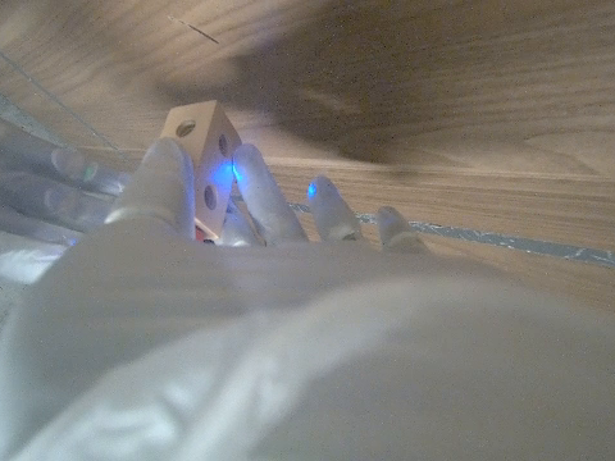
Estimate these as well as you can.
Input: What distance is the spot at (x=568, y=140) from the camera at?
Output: 0.144 metres
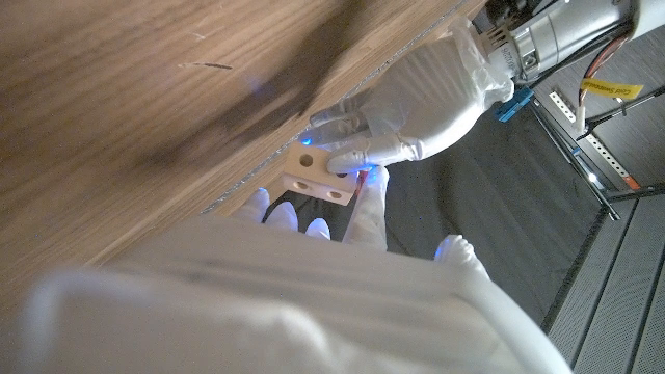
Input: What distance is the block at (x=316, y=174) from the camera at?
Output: 0.188 metres
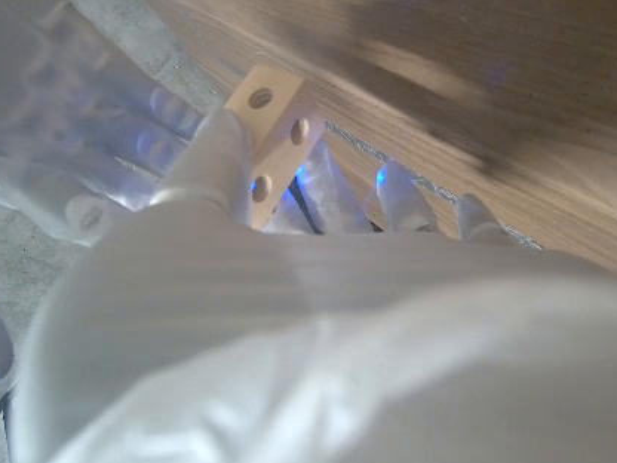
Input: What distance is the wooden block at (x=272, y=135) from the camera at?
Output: 0.130 metres
